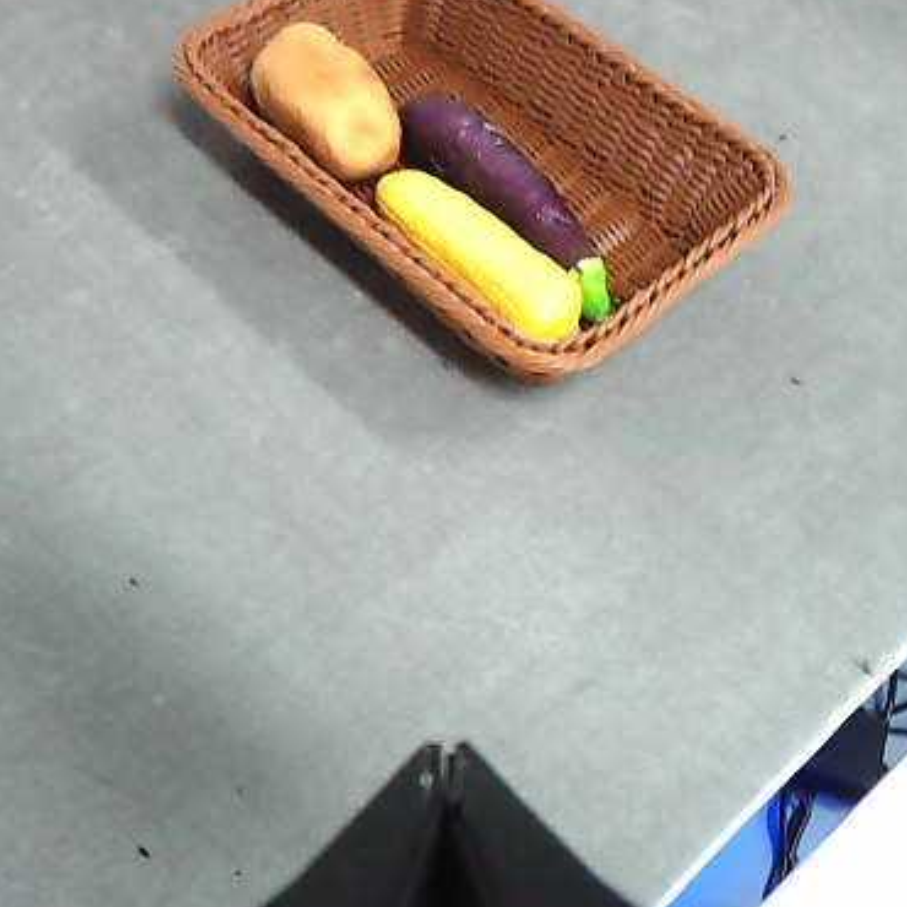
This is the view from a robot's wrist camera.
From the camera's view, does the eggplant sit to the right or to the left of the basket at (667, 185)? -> Left.
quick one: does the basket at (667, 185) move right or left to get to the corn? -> Left.
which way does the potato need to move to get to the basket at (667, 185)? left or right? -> Right.
